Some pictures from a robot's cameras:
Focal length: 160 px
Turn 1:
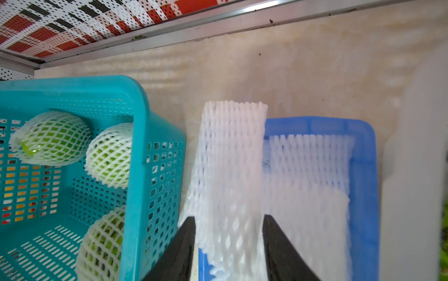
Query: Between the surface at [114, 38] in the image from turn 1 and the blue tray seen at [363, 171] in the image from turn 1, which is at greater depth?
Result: The surface at [114, 38] in the image from turn 1
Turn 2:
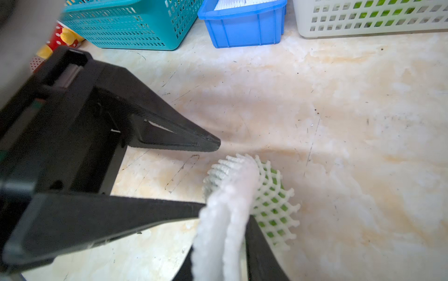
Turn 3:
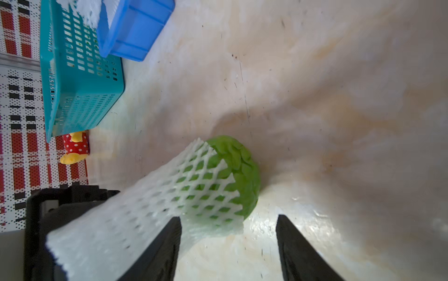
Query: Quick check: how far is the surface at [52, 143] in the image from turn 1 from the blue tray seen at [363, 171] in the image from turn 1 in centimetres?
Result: 38.6 centimetres
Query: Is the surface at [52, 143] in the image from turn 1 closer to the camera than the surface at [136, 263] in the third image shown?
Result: Nope
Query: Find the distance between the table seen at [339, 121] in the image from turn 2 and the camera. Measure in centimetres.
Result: 18.1 centimetres
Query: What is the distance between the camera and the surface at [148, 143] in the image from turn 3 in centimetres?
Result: 28.4 centimetres
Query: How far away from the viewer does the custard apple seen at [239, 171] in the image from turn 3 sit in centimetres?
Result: 12.2 centimetres
